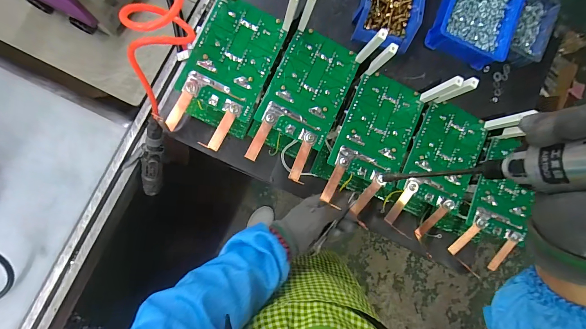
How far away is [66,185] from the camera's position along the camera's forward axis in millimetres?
529

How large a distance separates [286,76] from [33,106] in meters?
0.455

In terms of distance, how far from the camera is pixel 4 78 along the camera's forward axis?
52.6 centimetres

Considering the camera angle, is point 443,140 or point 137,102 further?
point 137,102

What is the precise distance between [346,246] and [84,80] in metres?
1.102

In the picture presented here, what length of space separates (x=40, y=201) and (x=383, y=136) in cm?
59.1

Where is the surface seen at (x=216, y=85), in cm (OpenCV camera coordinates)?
(-11.0, -11.5, 43.6)

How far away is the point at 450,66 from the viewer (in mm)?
644

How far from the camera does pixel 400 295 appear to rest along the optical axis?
133.6 centimetres

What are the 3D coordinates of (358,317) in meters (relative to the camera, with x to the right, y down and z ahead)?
(0.091, 0.213, 0.419)

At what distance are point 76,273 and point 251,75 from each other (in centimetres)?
46.0

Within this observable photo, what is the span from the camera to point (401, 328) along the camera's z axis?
4.360 feet

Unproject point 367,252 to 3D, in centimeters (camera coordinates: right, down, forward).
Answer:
(32.7, 38.9, 132.6)

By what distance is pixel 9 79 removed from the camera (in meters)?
0.528

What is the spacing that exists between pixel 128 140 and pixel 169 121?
0.617ft

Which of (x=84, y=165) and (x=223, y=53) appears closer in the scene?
(x=223, y=53)

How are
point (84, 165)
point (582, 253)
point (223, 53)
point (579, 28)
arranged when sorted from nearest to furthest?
point (582, 253)
point (223, 53)
point (84, 165)
point (579, 28)

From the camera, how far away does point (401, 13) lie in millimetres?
581

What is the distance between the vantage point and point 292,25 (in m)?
0.451

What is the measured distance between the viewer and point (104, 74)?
1.788ft

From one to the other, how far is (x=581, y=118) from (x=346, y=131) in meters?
0.298

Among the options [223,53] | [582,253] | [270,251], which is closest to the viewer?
[582,253]
